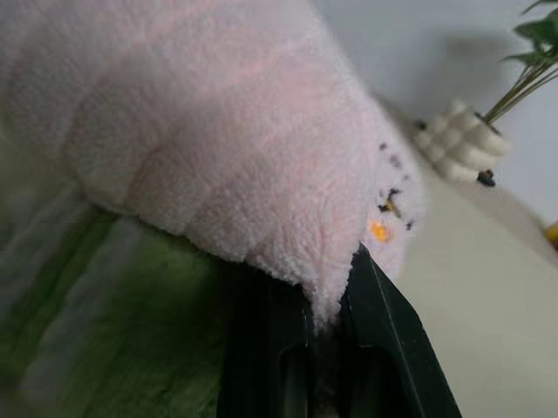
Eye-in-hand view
Q: Which has more distance from the camera: the spot at (49, 240) or the spot at (522, 83)?
A: The spot at (522, 83).
Q: Which has more distance from the camera: the spot at (235, 131) or the spot at (44, 252)?
A: The spot at (44, 252).
Q: What distance is the spot at (76, 343) from the camera at?
A: 7.4 centimeters.
Q: What's the depth to the spot at (206, 363)?
A: 7.3 centimeters.
Q: How much distance lies between the spot at (329, 279) and the spot at (44, 252), point to point?
A: 6.8 centimeters.
